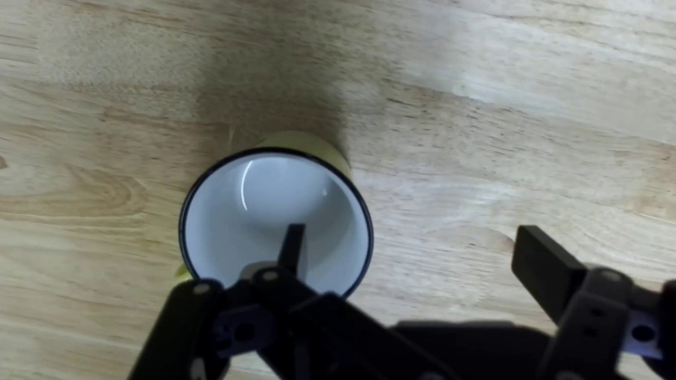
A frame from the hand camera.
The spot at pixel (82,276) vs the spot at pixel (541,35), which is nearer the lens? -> Checking the spot at pixel (82,276) against the spot at pixel (541,35), the one with less depth is the spot at pixel (541,35).
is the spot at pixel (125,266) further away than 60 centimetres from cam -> No.
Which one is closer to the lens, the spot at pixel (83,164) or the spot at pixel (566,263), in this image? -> Measured from the camera, the closer of the spot at pixel (83,164) and the spot at pixel (566,263) is the spot at pixel (566,263).
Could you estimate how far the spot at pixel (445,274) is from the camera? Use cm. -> Looking through the camera, the spot at pixel (445,274) is about 29.8 centimetres away.
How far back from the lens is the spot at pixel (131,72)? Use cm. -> The depth of the spot at pixel (131,72) is 24.8 centimetres.
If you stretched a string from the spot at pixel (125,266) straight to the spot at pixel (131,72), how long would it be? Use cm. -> The segment joining the spot at pixel (125,266) and the spot at pixel (131,72) has a length of 14.3 centimetres.
